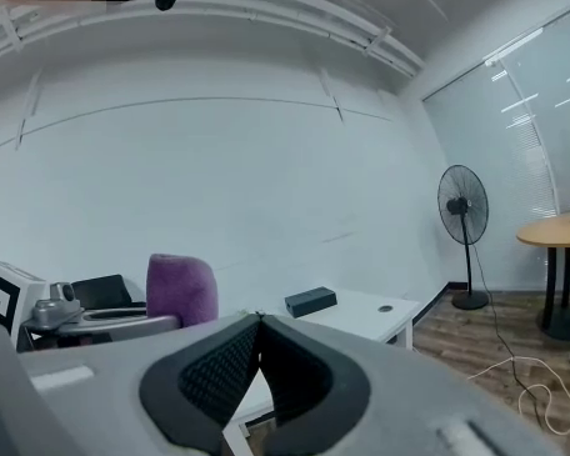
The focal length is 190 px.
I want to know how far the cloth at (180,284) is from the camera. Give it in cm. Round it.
14 cm

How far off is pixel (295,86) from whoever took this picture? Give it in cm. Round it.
132 cm

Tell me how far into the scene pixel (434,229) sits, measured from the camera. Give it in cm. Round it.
191 cm

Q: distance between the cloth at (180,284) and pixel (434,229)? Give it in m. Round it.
2.53 m

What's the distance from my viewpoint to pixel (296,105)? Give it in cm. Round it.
129 cm

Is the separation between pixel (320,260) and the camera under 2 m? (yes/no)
yes

